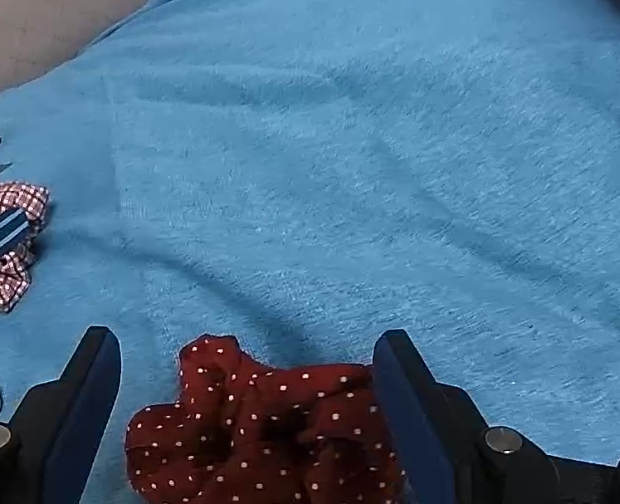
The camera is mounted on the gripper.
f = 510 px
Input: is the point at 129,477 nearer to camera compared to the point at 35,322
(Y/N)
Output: Y
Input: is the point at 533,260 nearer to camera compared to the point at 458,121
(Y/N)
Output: Y
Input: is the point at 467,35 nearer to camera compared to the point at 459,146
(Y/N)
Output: N
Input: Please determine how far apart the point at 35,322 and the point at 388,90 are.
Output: 9.0 in
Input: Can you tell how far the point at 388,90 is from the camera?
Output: 10.7 in
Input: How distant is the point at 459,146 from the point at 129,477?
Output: 8.0 in
